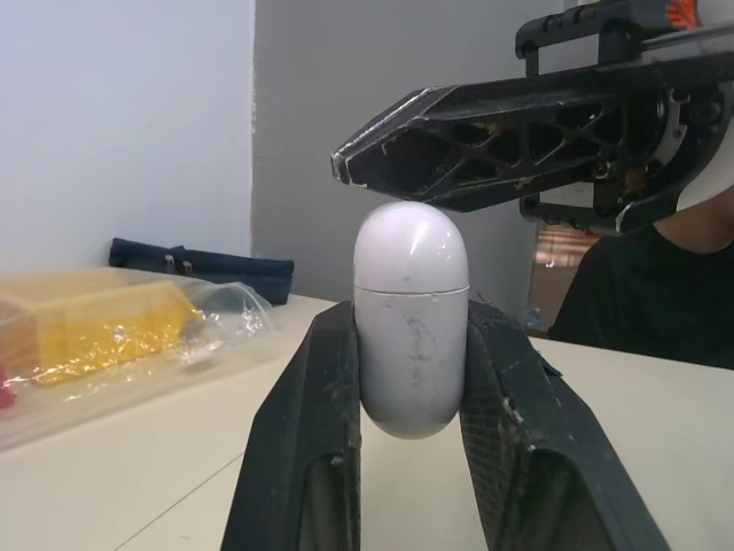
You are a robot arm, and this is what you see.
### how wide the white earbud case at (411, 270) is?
0.019m

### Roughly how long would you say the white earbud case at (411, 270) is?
0.042m

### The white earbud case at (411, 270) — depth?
0.074m

